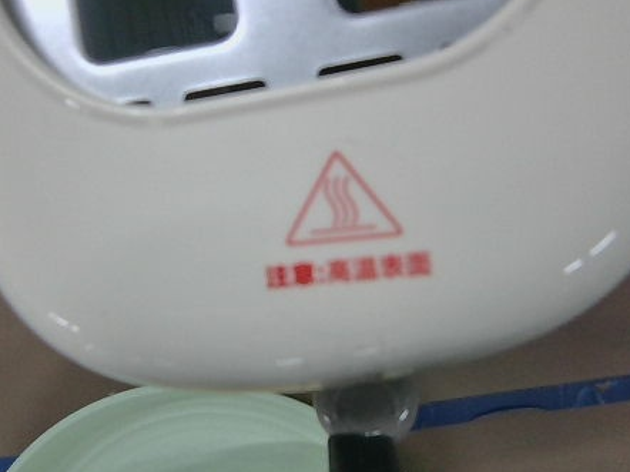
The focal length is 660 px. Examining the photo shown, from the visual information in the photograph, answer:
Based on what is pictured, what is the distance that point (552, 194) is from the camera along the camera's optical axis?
9.7 cm

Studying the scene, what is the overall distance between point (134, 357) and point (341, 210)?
0.04m

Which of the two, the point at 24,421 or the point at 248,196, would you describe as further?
the point at 24,421

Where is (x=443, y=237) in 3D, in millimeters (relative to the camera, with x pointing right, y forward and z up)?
(19, 98, 0)

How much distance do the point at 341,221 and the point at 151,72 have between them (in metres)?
0.04

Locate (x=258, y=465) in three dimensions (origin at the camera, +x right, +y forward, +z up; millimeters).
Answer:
(-22, 260, -90)

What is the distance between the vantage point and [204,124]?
0.331 feet

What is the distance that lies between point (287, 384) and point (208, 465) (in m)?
0.17

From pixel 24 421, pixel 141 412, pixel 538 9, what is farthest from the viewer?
pixel 24 421

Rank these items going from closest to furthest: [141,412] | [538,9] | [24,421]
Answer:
[538,9]
[141,412]
[24,421]

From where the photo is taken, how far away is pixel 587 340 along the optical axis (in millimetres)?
249

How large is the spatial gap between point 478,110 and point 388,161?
0.01m

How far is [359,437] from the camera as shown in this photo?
0.505ft

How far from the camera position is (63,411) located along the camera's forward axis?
0.27m

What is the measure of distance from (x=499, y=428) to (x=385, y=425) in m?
0.12

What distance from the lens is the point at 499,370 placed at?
25.3 cm

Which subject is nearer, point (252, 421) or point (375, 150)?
point (375, 150)

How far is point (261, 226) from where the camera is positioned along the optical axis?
10.1 cm

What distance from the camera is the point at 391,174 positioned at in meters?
0.10

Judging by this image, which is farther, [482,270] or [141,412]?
[141,412]

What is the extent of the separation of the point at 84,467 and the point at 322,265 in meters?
0.20

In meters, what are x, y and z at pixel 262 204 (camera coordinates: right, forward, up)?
(-0.008, 0.100, 0.005)

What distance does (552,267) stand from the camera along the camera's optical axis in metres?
0.10
